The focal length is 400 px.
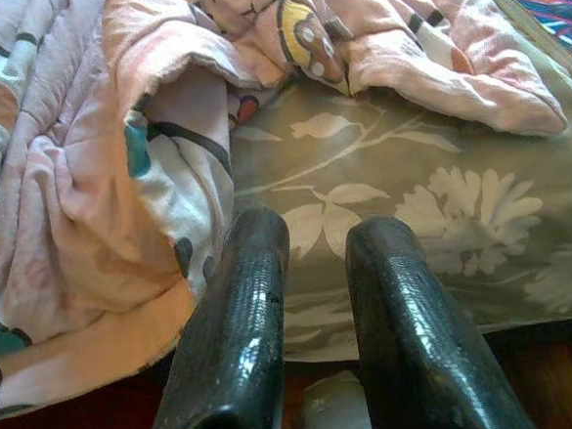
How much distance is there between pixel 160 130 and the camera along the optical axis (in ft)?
0.736

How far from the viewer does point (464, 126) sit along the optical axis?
0.265m

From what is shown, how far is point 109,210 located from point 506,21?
0.310m

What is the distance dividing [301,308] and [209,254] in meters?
0.125

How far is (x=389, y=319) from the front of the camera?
6.4cm

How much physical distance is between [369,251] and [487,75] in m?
0.240

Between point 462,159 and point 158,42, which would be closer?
point 158,42

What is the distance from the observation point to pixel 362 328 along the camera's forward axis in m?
0.085

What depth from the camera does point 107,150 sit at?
0.933 feet

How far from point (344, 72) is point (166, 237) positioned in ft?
0.565

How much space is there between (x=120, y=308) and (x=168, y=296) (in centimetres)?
4.1

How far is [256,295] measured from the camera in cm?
6.5

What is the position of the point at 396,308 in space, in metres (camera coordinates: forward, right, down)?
(0.063, 0.018, 0.015)

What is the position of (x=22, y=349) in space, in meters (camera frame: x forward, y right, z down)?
(0.266, -0.179, 0.092)

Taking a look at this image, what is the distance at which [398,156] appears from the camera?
269 millimetres

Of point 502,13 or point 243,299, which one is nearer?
point 243,299

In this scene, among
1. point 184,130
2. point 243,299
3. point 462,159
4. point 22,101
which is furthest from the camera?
point 22,101

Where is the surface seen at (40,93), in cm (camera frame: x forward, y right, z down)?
(30.6, -19.2, -9.5)

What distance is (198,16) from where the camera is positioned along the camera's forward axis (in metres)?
0.269

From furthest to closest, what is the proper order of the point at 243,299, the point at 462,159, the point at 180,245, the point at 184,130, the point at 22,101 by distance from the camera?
1. the point at 22,101
2. the point at 462,159
3. the point at 184,130
4. the point at 180,245
5. the point at 243,299

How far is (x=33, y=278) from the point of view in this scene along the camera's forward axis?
0.264 meters

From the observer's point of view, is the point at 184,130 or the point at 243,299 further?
the point at 184,130
